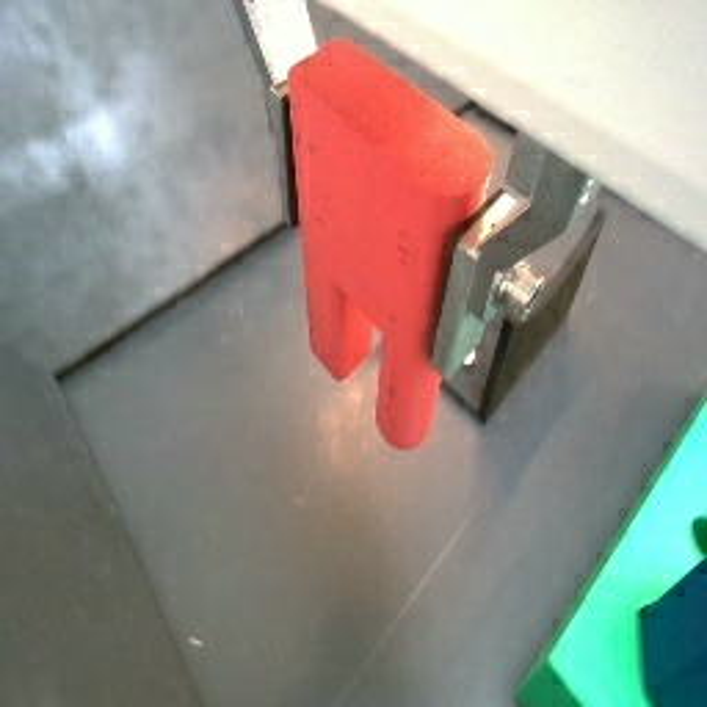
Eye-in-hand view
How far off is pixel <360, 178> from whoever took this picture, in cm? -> ~12.3 cm.
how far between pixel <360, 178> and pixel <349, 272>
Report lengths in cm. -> ~3.0 cm.
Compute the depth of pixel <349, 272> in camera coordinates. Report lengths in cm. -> ~14.9 cm.
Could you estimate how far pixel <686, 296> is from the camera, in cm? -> ~36.2 cm.
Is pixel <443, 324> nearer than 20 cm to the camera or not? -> Yes.
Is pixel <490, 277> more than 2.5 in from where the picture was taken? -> Yes.
